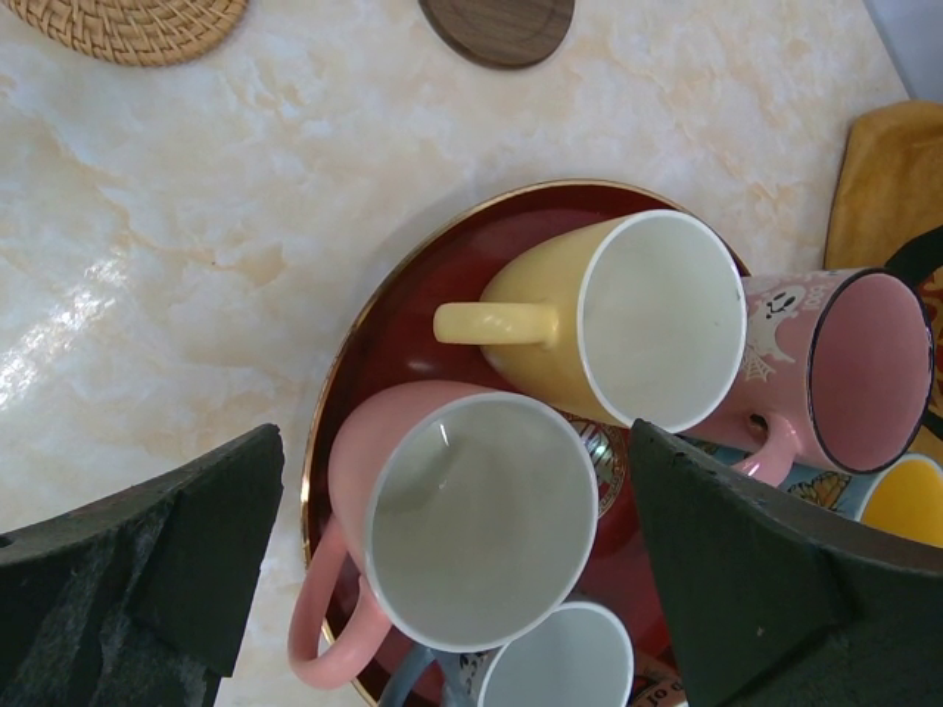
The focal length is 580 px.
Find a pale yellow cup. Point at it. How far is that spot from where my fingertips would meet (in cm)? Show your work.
Where the fingertips would meet: pixel (457, 437), depth ≈ 14.9 cm
Pale yellow cup: pixel (613, 323), depth ≈ 26.8 cm
Ahead = object depth - fingertip depth = 26.8 - 14.9 = 11.9 cm
Right of the fingertips ≈ 7.0 cm
Down from the fingertips ≈ -3.6 cm
Straight-line distance = √(ahead² + right² + down²) = √(11.9² + 7.0² + (-3.6)²) = 14.3 cm
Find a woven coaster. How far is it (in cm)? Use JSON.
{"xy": [133, 33], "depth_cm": 21.7}
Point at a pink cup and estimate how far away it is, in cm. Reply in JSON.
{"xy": [830, 394], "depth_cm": 27.8}
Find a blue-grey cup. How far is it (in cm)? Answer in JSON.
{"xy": [575, 659], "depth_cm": 23.6}
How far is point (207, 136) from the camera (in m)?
0.23
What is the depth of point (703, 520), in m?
0.10
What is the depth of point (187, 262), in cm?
23.5
